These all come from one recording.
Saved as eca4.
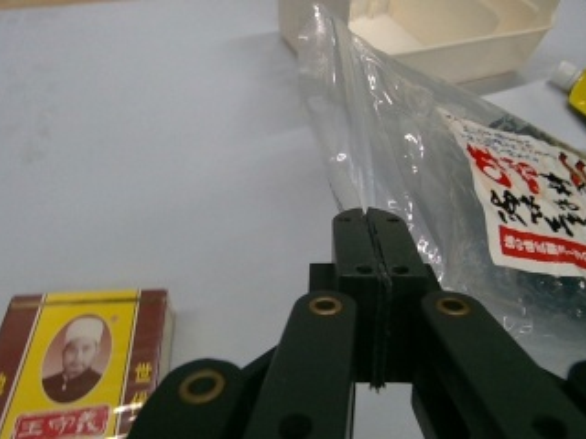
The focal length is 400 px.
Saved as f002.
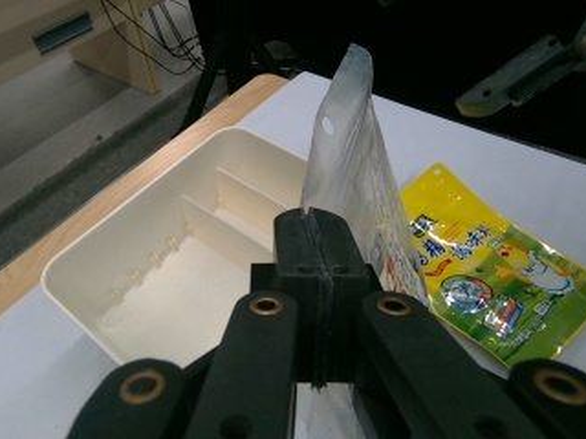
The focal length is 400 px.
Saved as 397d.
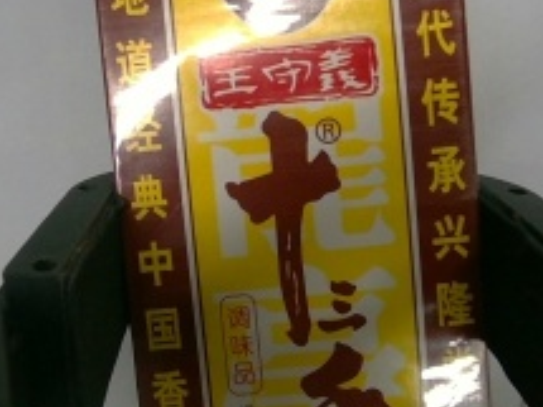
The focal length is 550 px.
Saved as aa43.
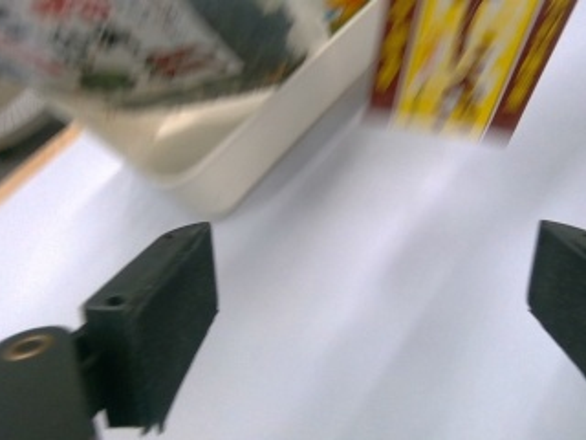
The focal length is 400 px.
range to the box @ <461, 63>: 0.145 meters
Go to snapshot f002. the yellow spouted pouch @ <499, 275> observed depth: 0.374 meters
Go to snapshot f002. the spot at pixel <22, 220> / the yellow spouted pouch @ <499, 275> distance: 1.360 meters
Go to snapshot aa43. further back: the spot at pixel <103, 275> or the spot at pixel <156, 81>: the spot at pixel <103, 275>
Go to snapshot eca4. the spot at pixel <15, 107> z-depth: 0.268 meters
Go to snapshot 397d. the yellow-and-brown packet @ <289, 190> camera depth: 0.078 meters
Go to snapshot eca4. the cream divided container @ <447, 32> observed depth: 0.353 meters
